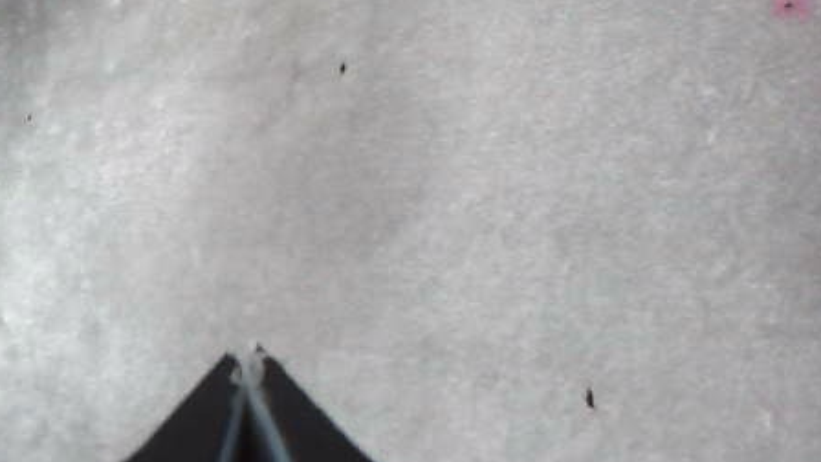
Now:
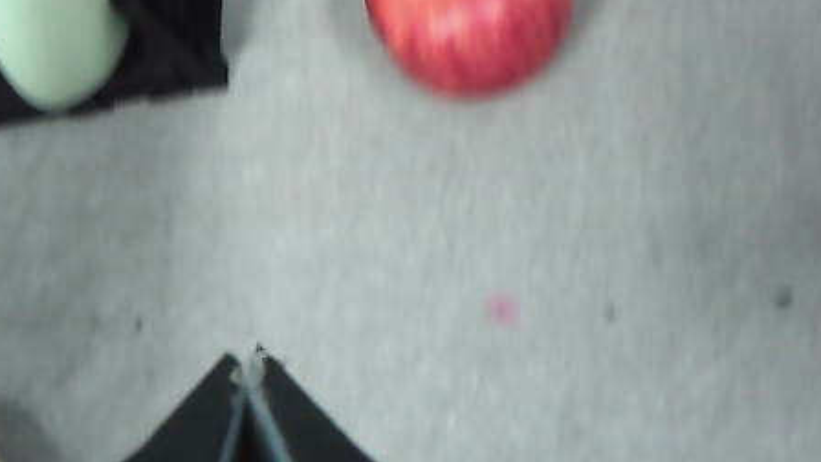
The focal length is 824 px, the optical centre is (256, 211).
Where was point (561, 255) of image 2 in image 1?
out of view
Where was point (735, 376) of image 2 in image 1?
out of view
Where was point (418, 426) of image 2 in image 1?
[669, 142]
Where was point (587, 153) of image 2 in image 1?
out of view
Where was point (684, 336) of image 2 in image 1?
out of view
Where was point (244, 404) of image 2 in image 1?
on the gripper
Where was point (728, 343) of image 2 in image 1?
out of view
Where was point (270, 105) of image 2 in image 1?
out of view
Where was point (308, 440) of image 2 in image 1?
on the gripper
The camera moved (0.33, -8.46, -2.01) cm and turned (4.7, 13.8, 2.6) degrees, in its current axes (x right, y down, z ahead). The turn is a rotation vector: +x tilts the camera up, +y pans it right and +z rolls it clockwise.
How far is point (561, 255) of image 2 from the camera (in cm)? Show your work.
In image 1: out of view, so can't triangulate
Depth: about 30.8 cm
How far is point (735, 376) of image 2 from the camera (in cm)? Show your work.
In image 1: out of view, so can't triangulate
Depth: about 27.4 cm
